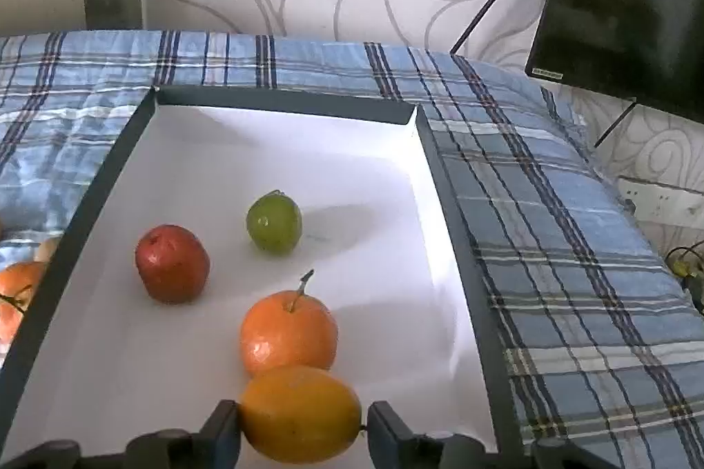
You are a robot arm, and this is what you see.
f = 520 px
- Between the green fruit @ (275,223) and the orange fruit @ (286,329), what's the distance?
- 7.2 cm
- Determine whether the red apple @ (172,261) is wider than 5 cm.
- No
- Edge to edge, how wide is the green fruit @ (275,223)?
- 2.8 cm
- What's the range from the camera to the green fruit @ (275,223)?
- 24.4 cm
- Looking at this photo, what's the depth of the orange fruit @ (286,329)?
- 18.9 cm
